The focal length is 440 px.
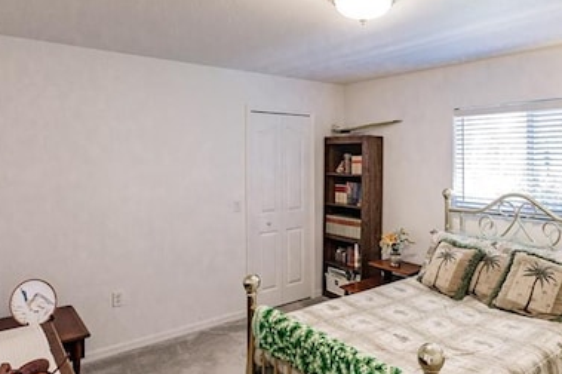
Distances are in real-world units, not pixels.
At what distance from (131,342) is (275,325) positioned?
1.90m

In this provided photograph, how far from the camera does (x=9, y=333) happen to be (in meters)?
2.28

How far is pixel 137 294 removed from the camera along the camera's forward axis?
396cm

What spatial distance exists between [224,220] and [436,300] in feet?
7.04

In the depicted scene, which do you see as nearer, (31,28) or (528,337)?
(528,337)

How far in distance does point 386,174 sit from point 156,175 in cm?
224

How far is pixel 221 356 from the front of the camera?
12.1ft

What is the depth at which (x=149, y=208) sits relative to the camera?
3.96 meters

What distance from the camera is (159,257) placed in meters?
4.04

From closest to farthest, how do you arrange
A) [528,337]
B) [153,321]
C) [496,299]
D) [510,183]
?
[528,337] < [496,299] < [510,183] < [153,321]

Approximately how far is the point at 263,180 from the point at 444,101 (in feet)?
6.40

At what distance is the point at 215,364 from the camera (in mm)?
3559

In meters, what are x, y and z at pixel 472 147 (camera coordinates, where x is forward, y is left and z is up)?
(3.66, -1.69, 0.34)

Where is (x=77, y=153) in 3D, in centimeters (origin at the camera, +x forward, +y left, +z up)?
(365, 153, 27)

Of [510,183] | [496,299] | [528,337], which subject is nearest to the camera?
[528,337]

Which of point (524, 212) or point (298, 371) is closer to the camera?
point (298, 371)

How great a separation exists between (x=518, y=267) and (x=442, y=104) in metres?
1.71

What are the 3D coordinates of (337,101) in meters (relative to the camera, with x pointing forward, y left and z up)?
(5.07, -0.68, 1.00)

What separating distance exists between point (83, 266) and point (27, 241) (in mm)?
428

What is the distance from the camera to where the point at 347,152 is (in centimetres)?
502

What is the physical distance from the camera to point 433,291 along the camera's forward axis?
3.20m

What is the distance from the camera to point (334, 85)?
502 cm

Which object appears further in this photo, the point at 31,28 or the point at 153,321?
the point at 153,321
